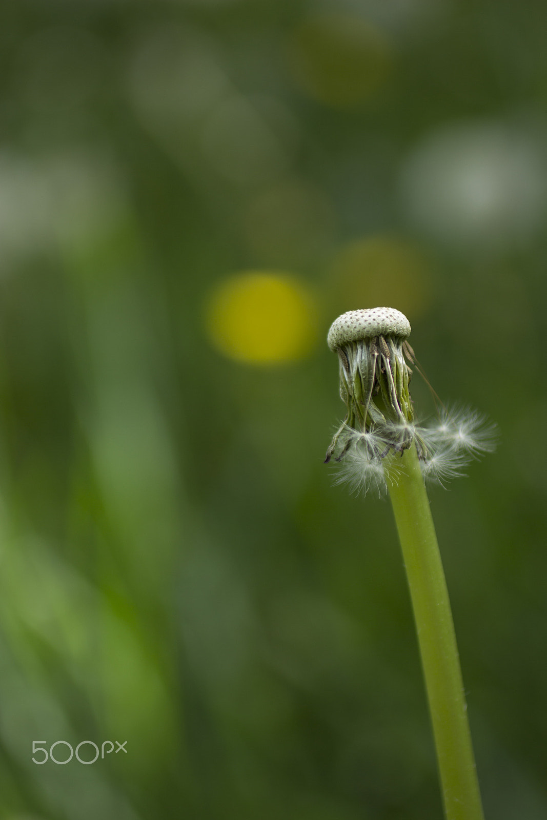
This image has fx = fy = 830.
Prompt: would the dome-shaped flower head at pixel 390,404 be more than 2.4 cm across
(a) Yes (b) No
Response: b

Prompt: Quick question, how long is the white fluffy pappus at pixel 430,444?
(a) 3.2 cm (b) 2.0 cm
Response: b

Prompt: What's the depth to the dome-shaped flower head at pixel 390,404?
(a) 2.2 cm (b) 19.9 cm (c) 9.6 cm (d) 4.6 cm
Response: c

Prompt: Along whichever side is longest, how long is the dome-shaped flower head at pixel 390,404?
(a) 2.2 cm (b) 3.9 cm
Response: a

